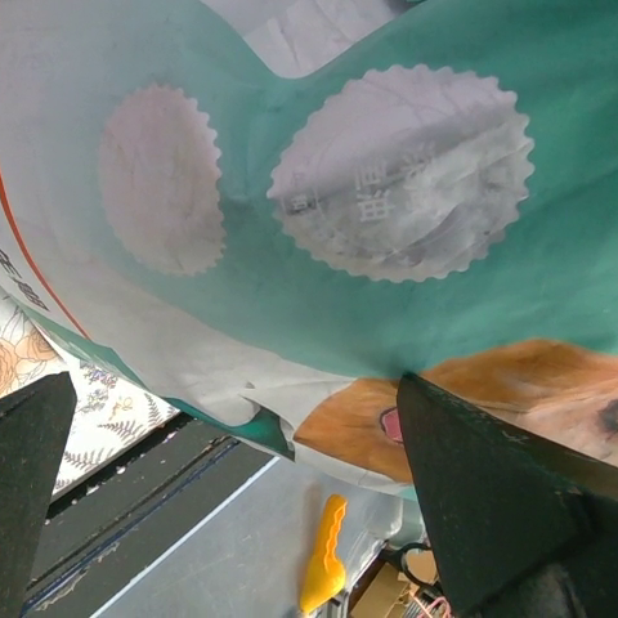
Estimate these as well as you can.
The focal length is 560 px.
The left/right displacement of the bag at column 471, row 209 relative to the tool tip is 41 mm right.
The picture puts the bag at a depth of 93 mm.
